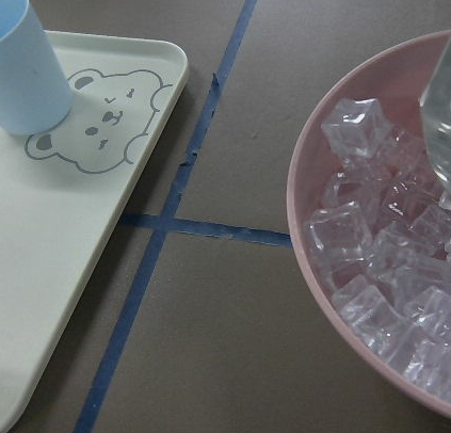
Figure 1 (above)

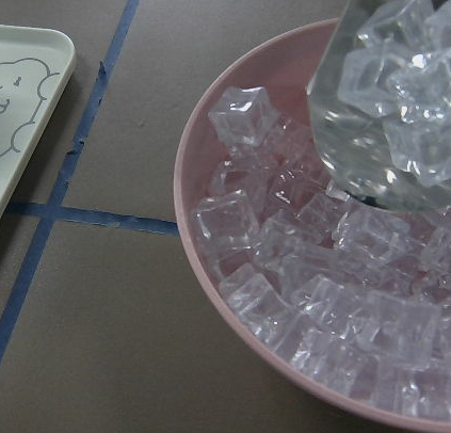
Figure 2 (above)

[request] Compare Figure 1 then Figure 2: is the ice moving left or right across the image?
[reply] left
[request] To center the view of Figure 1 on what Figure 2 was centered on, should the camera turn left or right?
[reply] right
